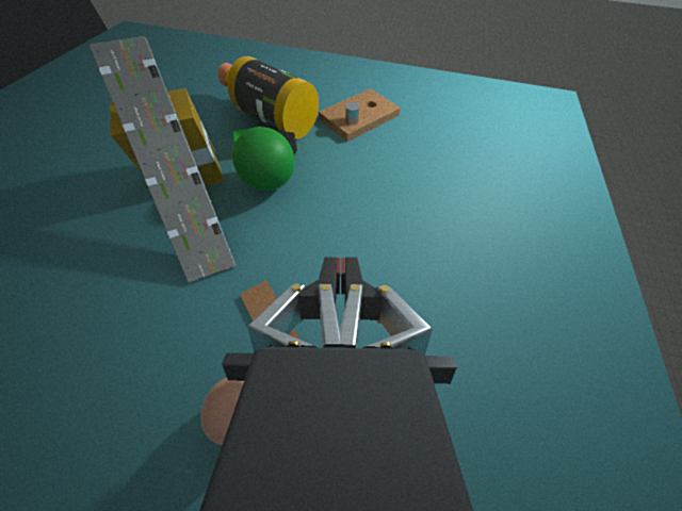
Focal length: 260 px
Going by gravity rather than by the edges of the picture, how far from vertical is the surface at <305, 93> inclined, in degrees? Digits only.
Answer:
0
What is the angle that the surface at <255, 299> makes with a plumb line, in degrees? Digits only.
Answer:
90
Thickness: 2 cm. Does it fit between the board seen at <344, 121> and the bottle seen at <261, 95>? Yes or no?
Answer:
no
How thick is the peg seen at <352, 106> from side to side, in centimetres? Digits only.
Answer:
2
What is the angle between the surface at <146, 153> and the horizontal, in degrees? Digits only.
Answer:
34
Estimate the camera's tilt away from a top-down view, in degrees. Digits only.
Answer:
30
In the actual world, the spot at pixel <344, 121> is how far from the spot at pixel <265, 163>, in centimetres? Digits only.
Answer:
16
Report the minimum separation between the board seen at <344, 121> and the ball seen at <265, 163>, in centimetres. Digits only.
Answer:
9
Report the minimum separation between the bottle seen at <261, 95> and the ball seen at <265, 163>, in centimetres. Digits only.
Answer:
3
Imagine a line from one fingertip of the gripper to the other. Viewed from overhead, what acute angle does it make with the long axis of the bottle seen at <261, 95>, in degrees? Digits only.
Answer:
37
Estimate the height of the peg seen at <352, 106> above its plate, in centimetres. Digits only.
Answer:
2
